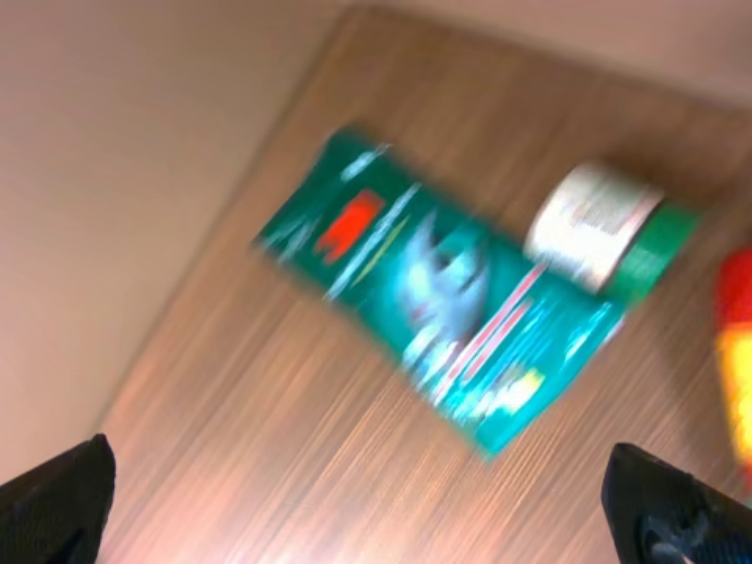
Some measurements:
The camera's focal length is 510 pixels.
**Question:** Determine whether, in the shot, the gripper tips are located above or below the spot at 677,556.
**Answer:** Above.

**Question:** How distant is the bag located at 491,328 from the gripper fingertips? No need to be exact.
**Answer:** About 30 cm.

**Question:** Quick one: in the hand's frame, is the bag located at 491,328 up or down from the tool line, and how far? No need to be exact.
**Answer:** 12 cm down.

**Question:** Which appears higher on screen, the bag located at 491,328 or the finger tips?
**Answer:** The bag located at 491,328.

